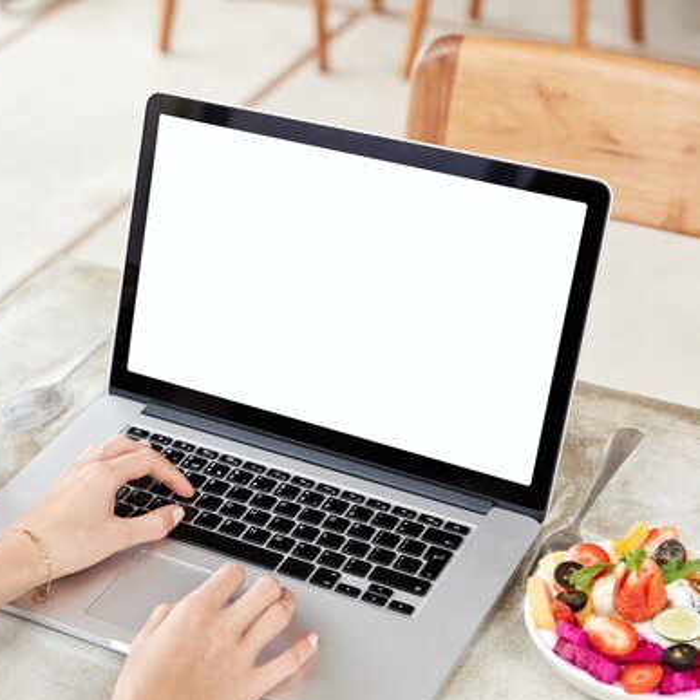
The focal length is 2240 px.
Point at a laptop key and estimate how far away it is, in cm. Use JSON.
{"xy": [225, 545], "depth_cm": 166.1}
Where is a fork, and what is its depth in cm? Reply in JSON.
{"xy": [599, 483], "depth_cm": 169.9}
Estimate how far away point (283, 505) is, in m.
1.69
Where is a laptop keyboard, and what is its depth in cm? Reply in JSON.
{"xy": [299, 525], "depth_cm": 167.1}
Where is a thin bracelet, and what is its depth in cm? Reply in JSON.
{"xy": [46, 588], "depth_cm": 162.8}
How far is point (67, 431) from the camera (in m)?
1.79
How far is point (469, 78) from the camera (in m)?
2.07
